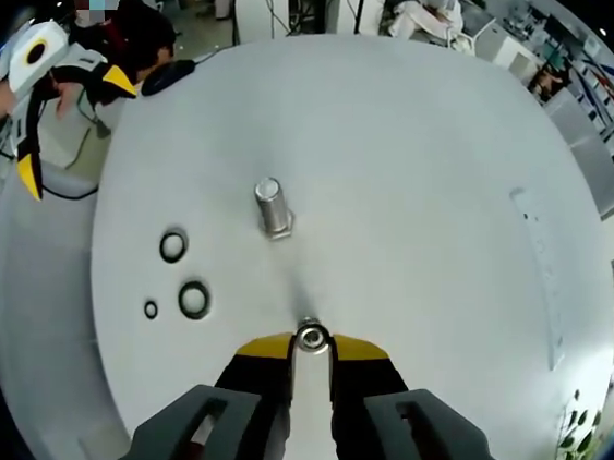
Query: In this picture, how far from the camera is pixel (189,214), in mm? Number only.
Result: 215
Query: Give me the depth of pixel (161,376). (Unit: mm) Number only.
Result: 157
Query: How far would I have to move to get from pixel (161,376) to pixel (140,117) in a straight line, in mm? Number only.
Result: 375
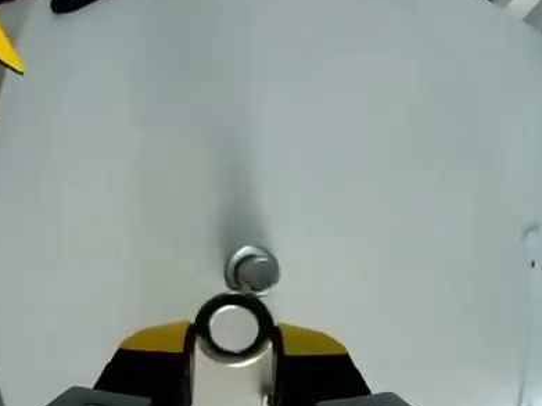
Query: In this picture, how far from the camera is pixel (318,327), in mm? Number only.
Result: 201
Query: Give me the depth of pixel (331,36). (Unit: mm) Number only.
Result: 269
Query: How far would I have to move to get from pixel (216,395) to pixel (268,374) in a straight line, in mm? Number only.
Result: 41
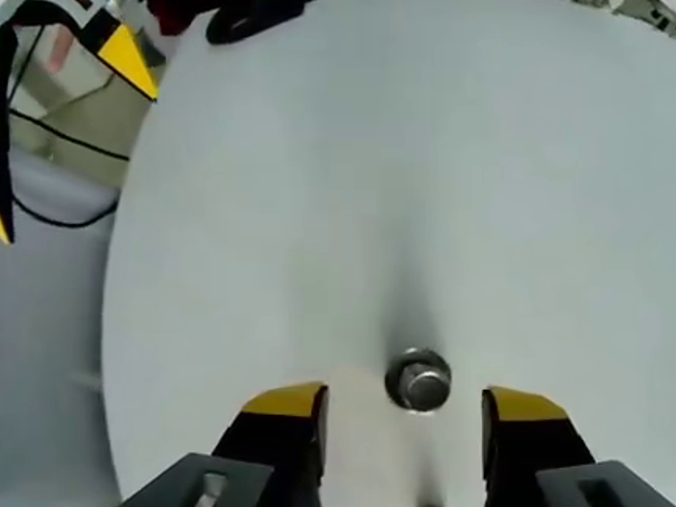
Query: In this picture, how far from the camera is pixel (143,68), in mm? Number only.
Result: 136
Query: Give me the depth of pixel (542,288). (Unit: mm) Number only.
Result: 181
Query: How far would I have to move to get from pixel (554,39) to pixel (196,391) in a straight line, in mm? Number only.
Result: 454
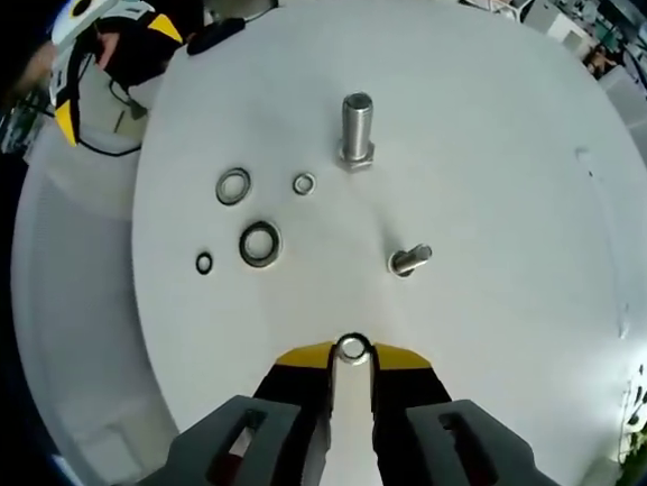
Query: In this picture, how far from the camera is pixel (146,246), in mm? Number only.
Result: 196
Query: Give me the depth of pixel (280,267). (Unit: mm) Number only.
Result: 178
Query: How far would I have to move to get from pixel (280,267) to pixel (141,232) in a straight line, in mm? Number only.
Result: 167
